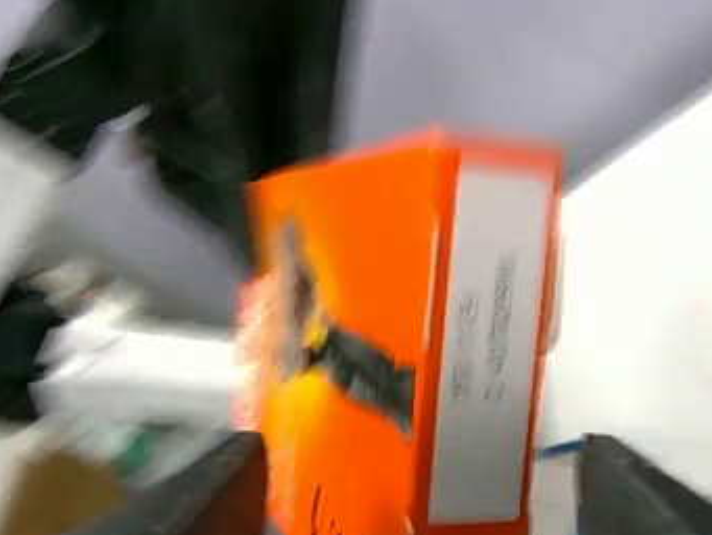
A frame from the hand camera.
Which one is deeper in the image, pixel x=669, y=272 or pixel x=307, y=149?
Pixel x=669, y=272.
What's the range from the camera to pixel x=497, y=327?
13.4 centimetres.
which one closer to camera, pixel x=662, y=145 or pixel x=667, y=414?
Pixel x=667, y=414.
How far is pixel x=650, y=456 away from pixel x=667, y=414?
3.1 centimetres.
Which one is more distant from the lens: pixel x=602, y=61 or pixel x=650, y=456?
Pixel x=602, y=61.
